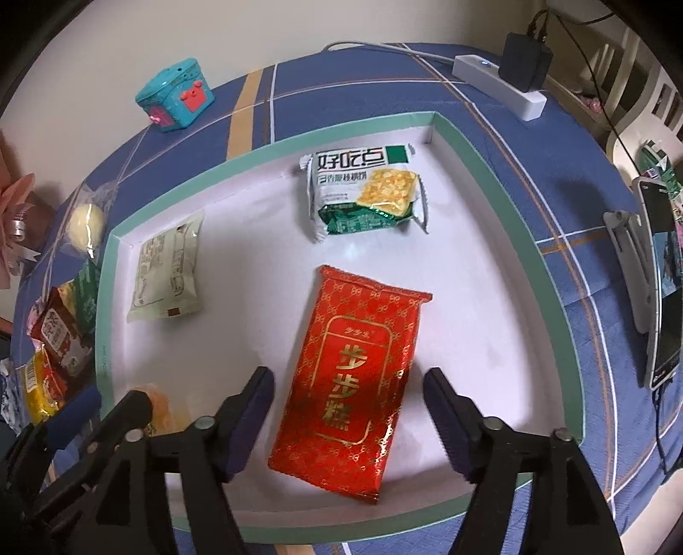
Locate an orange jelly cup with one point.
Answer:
(160, 410)

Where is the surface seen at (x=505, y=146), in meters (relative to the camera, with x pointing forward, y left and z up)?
(0.169, -0.140, 0.136)

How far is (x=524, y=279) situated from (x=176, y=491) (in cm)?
26.5

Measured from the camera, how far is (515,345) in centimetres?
12.5

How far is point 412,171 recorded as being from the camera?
0.133 metres

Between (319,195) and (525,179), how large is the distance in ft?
0.544

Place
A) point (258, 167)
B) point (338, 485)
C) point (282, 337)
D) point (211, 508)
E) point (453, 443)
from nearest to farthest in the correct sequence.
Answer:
point (211, 508) < point (453, 443) < point (338, 485) < point (282, 337) < point (258, 167)

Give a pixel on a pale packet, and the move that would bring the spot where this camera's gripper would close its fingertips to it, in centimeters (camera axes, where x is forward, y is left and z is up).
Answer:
[169, 273], offset (1.4, 11.7, 5.4)

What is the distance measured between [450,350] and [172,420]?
172mm

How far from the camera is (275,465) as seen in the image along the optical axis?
0.379ft

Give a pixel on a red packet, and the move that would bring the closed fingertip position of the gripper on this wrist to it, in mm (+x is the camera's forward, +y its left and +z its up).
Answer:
[354, 376], offset (-9, -3, 1)

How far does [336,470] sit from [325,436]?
0.063ft

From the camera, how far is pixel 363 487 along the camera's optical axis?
106 millimetres

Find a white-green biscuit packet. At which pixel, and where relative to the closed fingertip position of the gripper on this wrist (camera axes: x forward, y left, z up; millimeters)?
(367, 194), offset (1, -10, 93)

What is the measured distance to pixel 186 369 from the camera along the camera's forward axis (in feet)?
0.472

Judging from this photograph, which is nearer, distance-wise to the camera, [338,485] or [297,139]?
[338,485]

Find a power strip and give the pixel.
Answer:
[500,83]

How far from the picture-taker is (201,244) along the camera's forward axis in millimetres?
169

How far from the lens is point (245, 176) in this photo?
0.169 meters

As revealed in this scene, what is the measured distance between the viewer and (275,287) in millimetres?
152

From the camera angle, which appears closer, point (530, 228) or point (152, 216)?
point (530, 228)

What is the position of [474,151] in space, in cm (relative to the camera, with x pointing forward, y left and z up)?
(13.3, -8.2, 9.5)
